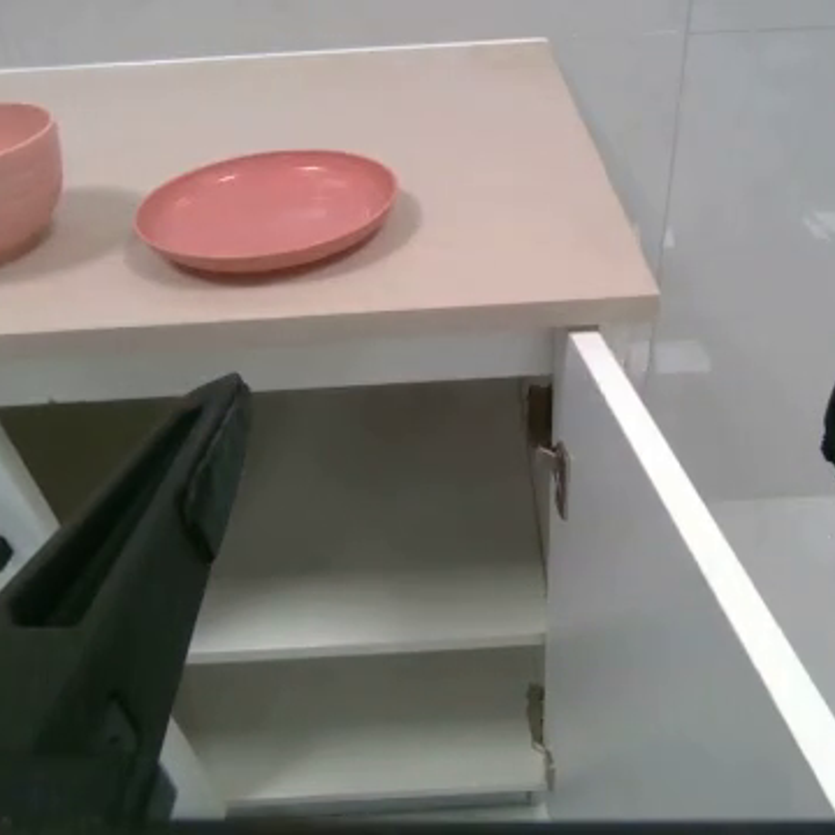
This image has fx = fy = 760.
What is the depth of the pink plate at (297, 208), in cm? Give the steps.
Physical span: about 16.1 cm
Endpoints: (135, 226), (393, 198)
Span in pixels = sqrt((393 - 135)^2 + (226 - 198)^2) = 260 px
Depth = focal length * physical span / span in pixels = 760 * 16.1 / 260 = 47.1 cm
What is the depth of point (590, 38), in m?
0.869
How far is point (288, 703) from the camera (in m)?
0.902
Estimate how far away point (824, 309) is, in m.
1.137
